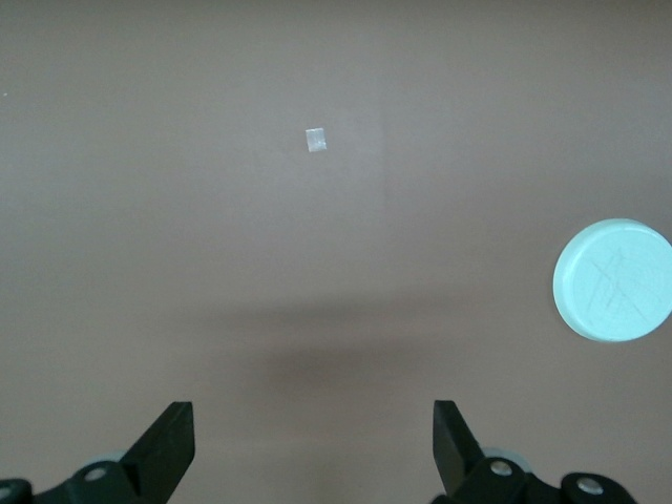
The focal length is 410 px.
1. Please estimate how far pixel [67, 213] lies from the green plate @ [614, 280]. Give it in cm. Return JSON.
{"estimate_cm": 77.1}
2. What is the true 3D distance from pixel [51, 70] to pixel [635, 227] in cm? Return JSON.
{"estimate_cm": 82.3}
3. Is pixel [635, 227] at less than 100 cm from the camera? Return JSON.
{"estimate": true}
